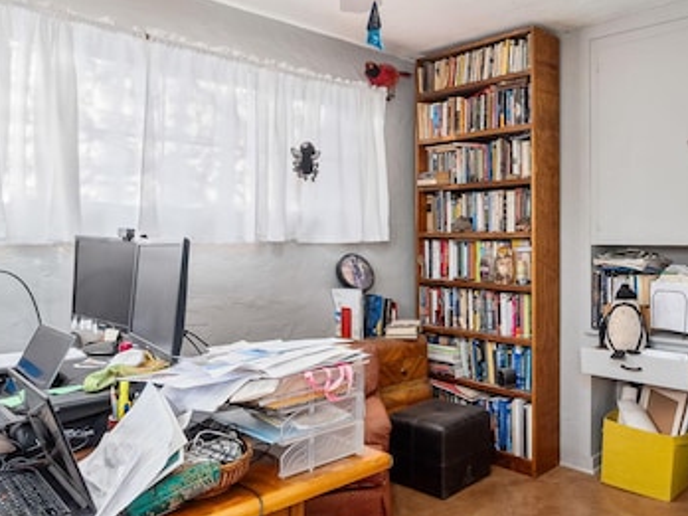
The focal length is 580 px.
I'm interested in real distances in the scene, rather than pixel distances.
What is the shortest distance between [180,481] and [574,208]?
2.55 m

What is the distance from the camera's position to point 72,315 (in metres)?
2.49

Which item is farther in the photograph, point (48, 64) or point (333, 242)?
point (333, 242)

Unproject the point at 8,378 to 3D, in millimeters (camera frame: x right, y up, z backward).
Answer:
(-1125, -413, -2269)

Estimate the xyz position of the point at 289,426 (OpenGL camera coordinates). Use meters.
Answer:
(-0.11, -0.38, -1.39)

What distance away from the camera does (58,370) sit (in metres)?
1.85

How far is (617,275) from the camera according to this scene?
293cm

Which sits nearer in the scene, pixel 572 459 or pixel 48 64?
pixel 48 64

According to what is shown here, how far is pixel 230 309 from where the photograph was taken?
3.09 m

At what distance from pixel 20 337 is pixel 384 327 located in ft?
5.72

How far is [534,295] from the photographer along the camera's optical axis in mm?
3027

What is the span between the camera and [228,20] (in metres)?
3.01

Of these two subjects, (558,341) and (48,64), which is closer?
(48,64)

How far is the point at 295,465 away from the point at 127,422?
0.37m

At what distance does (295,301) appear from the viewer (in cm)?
331

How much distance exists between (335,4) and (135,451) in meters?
2.38

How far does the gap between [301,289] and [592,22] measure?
2158mm

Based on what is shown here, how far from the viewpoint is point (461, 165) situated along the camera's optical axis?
135 inches

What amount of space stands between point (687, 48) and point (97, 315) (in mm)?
2802

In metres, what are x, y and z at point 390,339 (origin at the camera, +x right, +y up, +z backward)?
(0.28, -0.46, -3.31)

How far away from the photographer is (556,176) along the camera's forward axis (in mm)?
3126
